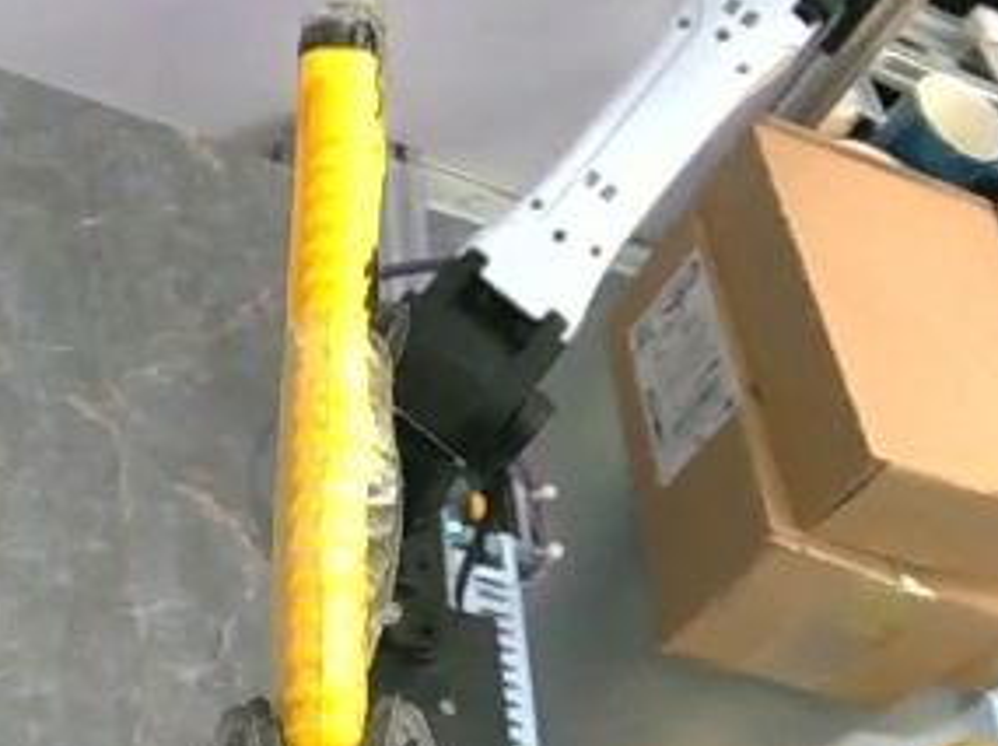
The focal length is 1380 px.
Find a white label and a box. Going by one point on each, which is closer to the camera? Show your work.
White label: at (688, 387), depth ≈ 79.0 cm
Box: at (950, 457), depth ≈ 67.2 cm
Depths: 67.2 < 79.0
Answer: box
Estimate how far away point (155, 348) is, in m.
0.73
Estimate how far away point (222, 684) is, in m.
0.63
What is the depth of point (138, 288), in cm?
75.3
